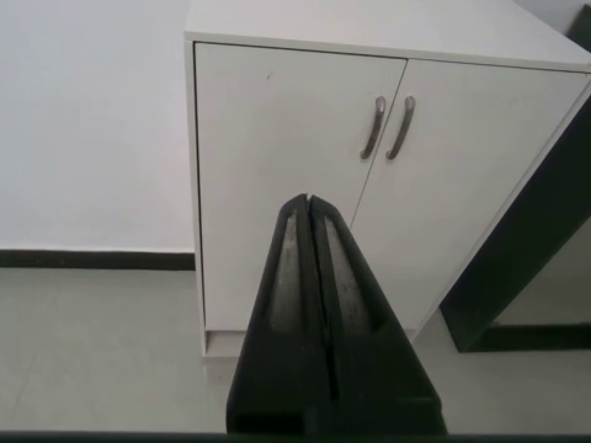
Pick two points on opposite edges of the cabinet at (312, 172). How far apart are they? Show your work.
Physical size ≈ 57.0 cm
Edges: (192, 178), (535, 163)
Size in the image = √((535 − 192)² + (178 − 163)²) = 343 px
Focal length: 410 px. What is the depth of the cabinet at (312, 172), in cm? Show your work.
Distance = focal length × physical size / size in the image = 410 × 57.0 / 343 = 68.1 cm
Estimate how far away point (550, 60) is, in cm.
55.2
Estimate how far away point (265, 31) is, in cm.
49.0
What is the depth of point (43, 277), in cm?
121.0
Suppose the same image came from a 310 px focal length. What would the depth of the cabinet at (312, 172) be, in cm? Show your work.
Distance = focal length × physical size / size in the image = 310 × 57.0 / 343 = 51.5 cm
